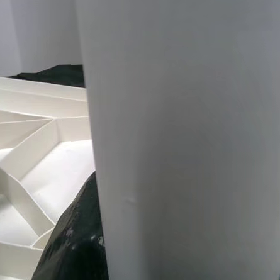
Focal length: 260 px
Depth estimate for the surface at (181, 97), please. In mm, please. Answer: 47 mm.
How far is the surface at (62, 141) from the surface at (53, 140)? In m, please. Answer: 0.016 m.
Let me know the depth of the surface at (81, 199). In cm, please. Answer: 6.9 cm.
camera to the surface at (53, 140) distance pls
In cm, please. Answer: 36.5 cm.
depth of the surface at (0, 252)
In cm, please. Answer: 19.9 cm.
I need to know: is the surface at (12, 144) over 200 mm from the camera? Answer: Yep.
